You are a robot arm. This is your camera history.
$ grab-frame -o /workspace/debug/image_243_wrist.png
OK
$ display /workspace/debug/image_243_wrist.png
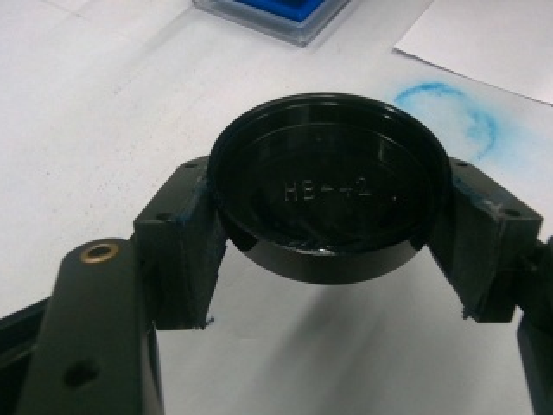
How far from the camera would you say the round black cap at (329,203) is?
10.1 cm
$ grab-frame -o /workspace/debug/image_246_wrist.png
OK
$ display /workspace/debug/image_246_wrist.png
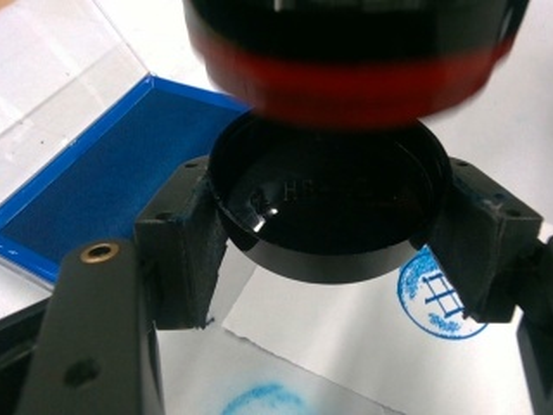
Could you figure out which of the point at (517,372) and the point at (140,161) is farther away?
the point at (140,161)
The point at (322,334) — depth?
15.1 cm
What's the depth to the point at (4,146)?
24.7 cm
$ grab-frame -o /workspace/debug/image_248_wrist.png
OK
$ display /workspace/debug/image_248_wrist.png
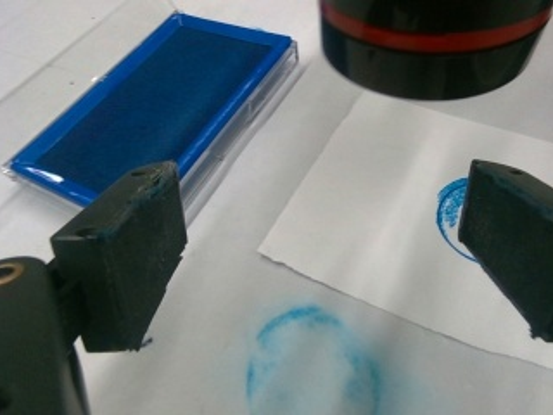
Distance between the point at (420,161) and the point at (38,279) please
15.3 cm
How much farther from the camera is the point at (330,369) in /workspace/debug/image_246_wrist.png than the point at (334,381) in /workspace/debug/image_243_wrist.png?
2.3 cm
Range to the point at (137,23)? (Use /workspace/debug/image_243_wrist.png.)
24.0 cm
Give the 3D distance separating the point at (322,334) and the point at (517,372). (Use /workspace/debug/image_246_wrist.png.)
7.4 cm
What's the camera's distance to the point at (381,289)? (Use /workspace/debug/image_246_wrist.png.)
15.9 cm
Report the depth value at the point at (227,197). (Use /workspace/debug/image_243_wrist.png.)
9.9 cm
